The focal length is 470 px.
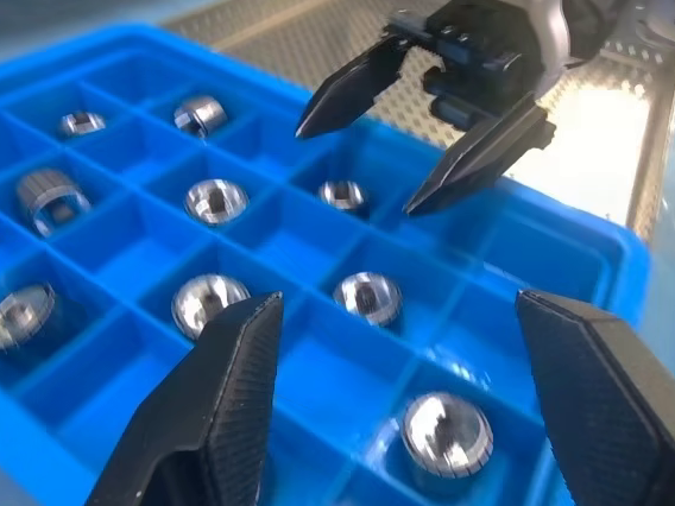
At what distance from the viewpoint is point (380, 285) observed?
0.748 feet

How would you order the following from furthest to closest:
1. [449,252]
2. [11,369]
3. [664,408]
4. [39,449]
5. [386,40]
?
[449,252]
[386,40]
[11,369]
[39,449]
[664,408]

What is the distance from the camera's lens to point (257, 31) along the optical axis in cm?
49.3

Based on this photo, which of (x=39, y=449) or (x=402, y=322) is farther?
(x=402, y=322)

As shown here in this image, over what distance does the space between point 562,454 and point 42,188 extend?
262 millimetres

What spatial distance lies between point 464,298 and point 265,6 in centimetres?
41.2

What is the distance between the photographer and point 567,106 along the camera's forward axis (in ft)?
1.438

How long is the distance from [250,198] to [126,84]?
0.145 meters

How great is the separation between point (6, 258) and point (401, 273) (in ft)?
0.676

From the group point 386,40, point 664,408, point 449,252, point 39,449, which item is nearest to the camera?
point 664,408

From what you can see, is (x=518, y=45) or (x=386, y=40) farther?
(x=386, y=40)

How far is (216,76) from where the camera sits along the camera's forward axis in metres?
0.306

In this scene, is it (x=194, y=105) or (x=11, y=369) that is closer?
(x=11, y=369)

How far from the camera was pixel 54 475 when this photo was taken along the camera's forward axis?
0.133m

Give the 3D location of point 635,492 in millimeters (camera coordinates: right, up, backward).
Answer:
(41, -33, -61)

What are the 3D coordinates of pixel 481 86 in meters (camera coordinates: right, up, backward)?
(0.068, 0.079, -0.219)

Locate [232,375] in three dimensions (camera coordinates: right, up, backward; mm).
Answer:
(-16, -19, -71)

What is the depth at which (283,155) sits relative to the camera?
12.21 inches

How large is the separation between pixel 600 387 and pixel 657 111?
484 millimetres

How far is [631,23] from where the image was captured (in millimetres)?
234

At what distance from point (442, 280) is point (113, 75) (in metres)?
0.264

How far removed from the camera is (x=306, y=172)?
27.4 cm

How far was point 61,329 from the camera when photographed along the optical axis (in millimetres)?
203
